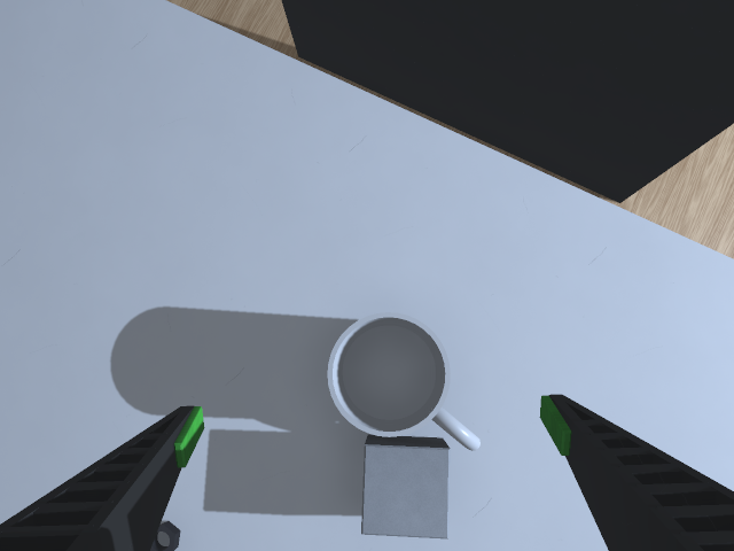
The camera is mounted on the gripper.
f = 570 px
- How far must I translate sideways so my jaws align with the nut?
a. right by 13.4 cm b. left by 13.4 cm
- b
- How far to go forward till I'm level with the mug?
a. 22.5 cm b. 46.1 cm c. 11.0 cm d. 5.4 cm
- a
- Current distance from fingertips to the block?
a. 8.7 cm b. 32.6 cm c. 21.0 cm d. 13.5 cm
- c
